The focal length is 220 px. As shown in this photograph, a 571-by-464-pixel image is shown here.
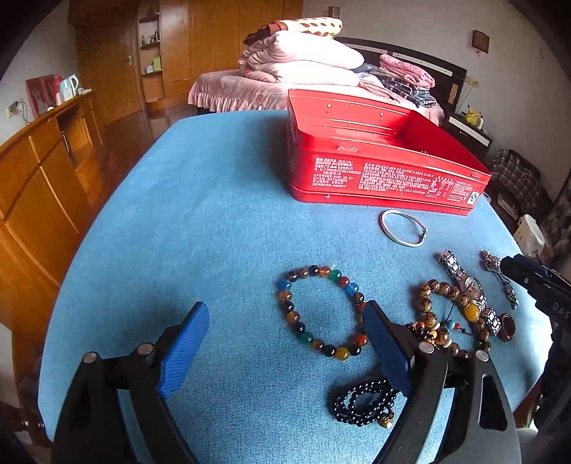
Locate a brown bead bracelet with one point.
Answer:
(438, 321)

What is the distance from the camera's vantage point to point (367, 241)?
0.179 m

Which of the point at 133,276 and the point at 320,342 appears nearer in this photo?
the point at 320,342

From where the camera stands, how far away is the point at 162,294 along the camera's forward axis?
13.8 centimetres

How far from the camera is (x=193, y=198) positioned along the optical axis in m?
0.207

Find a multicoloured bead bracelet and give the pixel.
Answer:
(321, 306)

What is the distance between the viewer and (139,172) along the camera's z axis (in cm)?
24.2

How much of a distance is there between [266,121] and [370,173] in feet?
0.859

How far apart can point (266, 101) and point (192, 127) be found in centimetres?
76.5

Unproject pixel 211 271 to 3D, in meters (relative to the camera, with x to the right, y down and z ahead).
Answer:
(-0.054, 0.020, 0.154)

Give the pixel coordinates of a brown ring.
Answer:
(506, 326)

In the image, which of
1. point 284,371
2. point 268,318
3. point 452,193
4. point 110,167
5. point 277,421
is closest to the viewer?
point 277,421

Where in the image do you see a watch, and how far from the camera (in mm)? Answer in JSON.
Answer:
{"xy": [463, 285], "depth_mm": 143}

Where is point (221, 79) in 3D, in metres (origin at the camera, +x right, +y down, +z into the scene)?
(-0.478, -1.219, 1.247)

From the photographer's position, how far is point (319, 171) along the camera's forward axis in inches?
7.14

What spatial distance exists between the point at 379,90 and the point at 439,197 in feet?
4.597

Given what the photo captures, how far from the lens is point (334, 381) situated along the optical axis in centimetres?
10.8

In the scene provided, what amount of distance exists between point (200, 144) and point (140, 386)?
32.3cm

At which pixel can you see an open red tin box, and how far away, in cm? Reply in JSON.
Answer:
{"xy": [386, 167], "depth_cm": 17.5}

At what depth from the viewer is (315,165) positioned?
0.176 m

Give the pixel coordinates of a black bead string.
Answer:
(360, 402)

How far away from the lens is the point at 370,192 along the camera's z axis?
198mm

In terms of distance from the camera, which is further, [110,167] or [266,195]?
[110,167]
